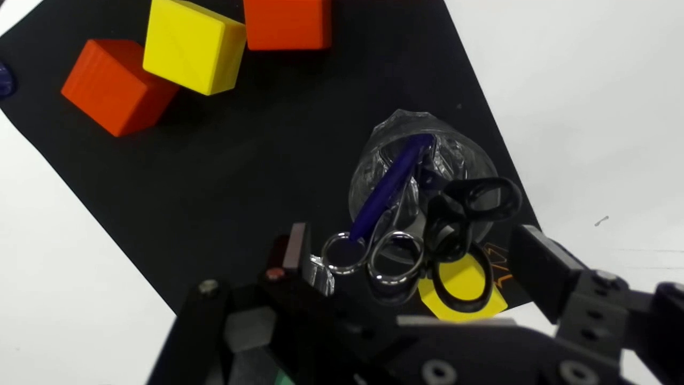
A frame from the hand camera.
Is the spot at <392, 52> less than 200 millimeters away from where the picture was taken?
Nope
How far away does the spot at <466, 99> sit from the point where this was shot in millimeters? Answer in a sentence.
The camera is 285 millimeters from the spot at <466, 99>.
How far away does the spot at <628, 364> sit from the point where this was shot in millimeters? Answer in a sentence.
It's about 362 millimeters away.
From the camera's point of view, is the spot at <209, 79> more than 200 millimeters away?
Yep
Measure the straight-line distance from the spot at <209, 79> to the spot at <530, 43>. Use millimeters. Answer in a sentence.
It's about 231 millimeters.
What distance separates the spot at <393, 290> from the camera in millimeters? Tell me briefly.
Maybe 180 millimeters.
From this vantage point, how far off is the spot at <530, 43> in millimeters? Tell me briefly.
Estimated at 266 millimeters.
What is the Euclidean distance between the spot at <392, 52> and the spot at <96, 63> in millimeters? Tell me briefly.
Approximately 212 millimeters.
